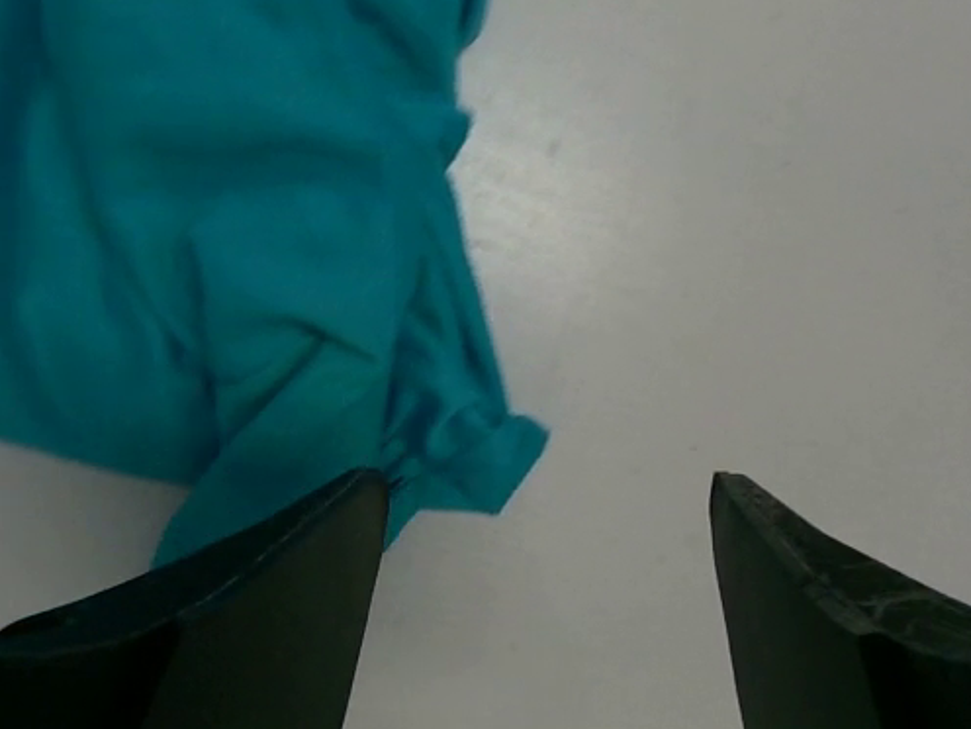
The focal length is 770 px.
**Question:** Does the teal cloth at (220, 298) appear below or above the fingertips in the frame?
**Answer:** above

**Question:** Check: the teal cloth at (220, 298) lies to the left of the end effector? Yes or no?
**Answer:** yes

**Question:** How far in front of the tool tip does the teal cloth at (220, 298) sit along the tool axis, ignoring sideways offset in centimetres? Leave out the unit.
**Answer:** 8.9

